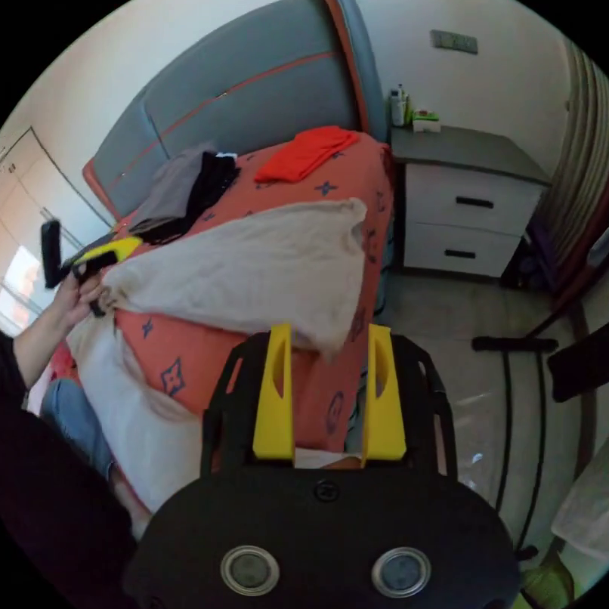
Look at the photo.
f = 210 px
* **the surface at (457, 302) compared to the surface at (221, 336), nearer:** surface at (221, 336)
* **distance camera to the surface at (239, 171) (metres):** 0.649
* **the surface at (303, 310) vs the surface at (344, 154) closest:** surface at (303, 310)
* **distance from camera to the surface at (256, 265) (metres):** 0.330
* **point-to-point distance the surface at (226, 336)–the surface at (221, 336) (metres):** 0.010
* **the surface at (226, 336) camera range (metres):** 0.289
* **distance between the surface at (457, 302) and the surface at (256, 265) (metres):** 0.831
